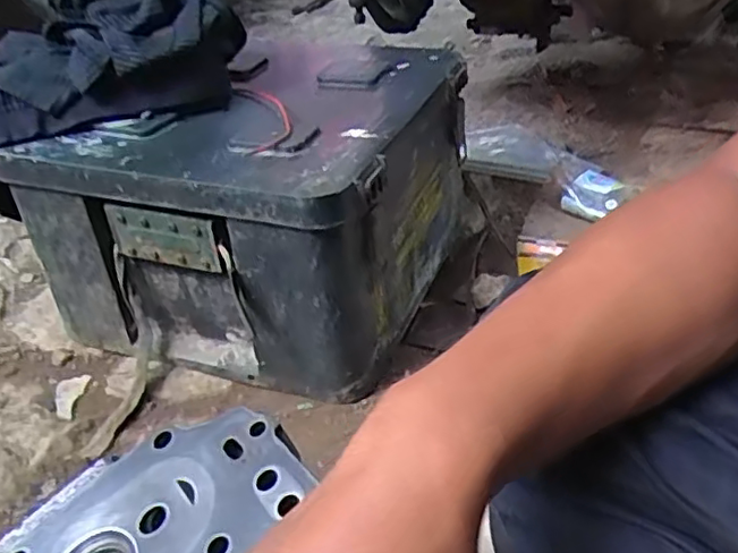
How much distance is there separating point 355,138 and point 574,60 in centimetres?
109.6

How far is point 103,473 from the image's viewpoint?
0.41 m

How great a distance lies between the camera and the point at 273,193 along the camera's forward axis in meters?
0.54

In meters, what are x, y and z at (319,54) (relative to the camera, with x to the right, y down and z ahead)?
(-0.055, -0.244, 0.764)

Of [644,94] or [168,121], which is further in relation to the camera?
[644,94]

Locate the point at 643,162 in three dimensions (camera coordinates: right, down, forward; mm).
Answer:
(436, -181, 1072)

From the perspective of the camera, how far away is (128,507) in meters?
0.39

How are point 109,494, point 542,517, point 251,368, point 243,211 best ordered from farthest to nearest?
point 251,368
point 243,211
point 109,494
point 542,517

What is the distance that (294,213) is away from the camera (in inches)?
21.09

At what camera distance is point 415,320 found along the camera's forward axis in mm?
743

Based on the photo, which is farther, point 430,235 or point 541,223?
point 541,223

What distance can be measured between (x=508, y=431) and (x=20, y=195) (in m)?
0.55

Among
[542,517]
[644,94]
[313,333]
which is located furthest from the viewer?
[644,94]

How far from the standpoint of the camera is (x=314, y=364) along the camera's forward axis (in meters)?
0.63

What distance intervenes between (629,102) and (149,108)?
95.2 cm

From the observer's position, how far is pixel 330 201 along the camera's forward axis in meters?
0.53

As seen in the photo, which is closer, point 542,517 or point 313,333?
point 542,517

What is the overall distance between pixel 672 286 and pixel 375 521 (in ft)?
0.55

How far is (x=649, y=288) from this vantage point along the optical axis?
0.30m

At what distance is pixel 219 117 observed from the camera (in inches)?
25.64

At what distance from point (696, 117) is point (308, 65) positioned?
796 mm

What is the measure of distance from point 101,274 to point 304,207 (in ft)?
0.81

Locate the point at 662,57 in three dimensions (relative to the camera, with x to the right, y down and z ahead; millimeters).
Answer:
(632, -472, 1450)
